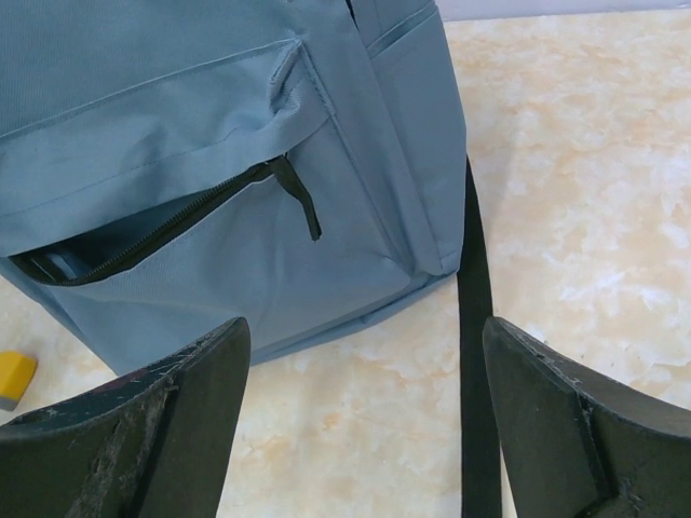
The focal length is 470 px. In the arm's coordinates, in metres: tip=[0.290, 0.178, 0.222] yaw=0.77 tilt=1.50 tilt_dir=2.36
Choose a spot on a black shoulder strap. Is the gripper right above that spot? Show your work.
Black shoulder strap: pixel (482, 496)
Where the gripper would land: (454, 468)
Offset right in the picture ≈ 0.016 m
Offset up in the picture ≈ -0.018 m
Picture right, in the arm's axes = (cos(yaw), sin(yaw)) = (cos(0.77), sin(0.77)) = (0.718, 0.696)
Picture up, in the arm's axes = (-sin(yaw), cos(yaw)) = (-0.696, 0.718)
Move = offset right × picture right + offset up × picture up = 0.016 × (0.718, 0.696) + (-0.018) × (-0.696, 0.718) = (0.024, -0.002) m
Goal = tip + move = (0.290, 0.178) + (0.024, -0.002) = (0.314, 0.176) m
Distance to move = √(0.024² + (-0.002)²) = 0.024 m
Lined up (within 0.02 m)? 0.024 ≥ 0.02, so no
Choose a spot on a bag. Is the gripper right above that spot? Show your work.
Bag: pixel (192, 161)
Where the gripper would land: (454, 468)
Offset right in the picture ≈ -0.114 m
Offset up in the picture ≈ 0.134 m
Picture right, in the arm's axes = (cos(yaw), sin(yaw)) = (cos(0.77), sin(0.77)) = (0.718, 0.696)
Picture up, in the arm's axes = (-sin(yaw), cos(yaw)) = (-0.696, 0.718)
Move = offset right × picture right + offset up × picture up = -0.114 × (0.718, 0.696) + 0.134 × (-0.696, 0.718) = (-0.175, 0.017) m
Goal = tip + move = (0.290, 0.178) + (-0.175, 0.017) = (0.115, 0.195) m
Distance to move = √((-0.175)² + 0.017²) = 0.176 m
Lined up (within 0.02 m)? 0.176 ≥ 0.02, so no
